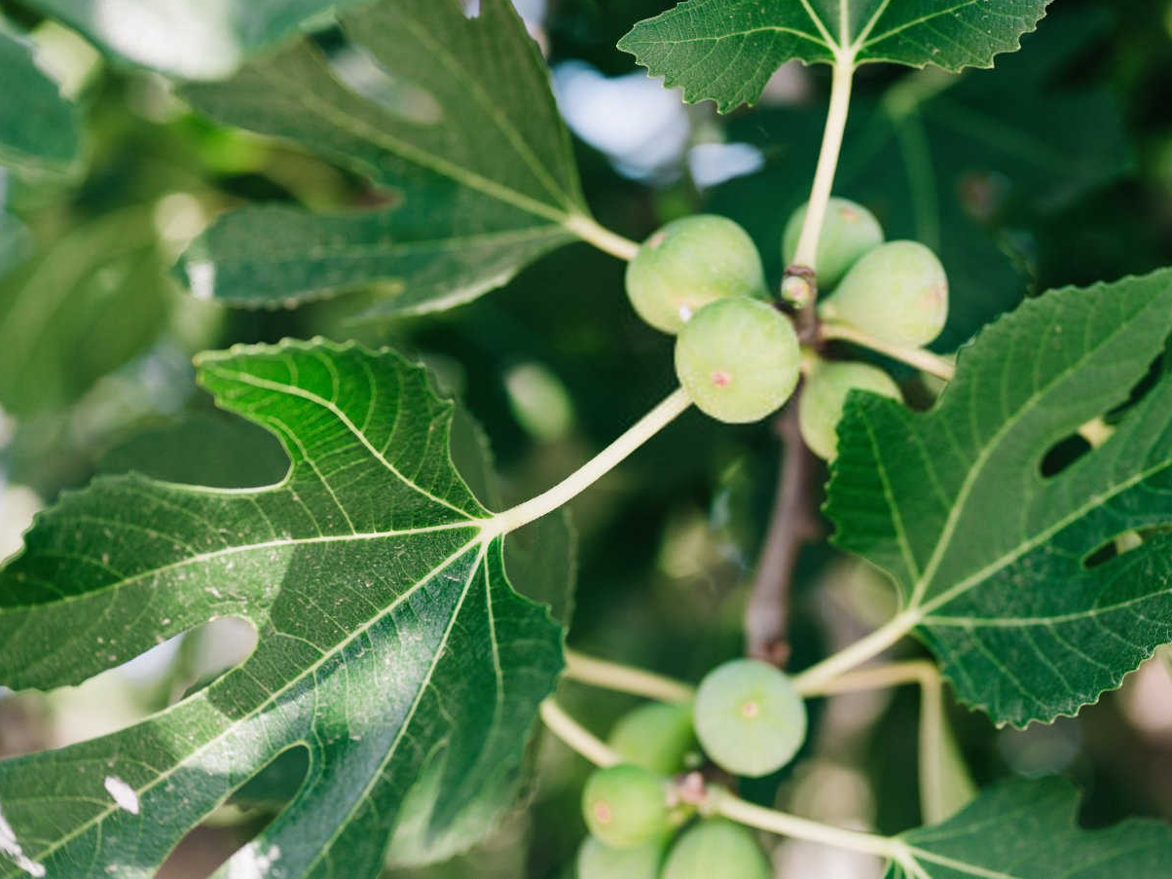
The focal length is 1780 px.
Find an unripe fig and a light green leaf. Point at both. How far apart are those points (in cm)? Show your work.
Unripe fig: at (692, 269), depth ≈ 40.0 cm
Light green leaf: at (1046, 530), depth ≈ 40.9 cm
Difference in the image plane ≈ 10.1 cm
Depth difference = 40.9 - 40.0 = 0.9 cm
Total distance = √(difference in the image plane² + depth difference²) = √(10.1² + 0.9²) = 10.1 cm
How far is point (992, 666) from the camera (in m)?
0.410
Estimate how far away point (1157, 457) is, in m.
0.395
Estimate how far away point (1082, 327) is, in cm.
40.0
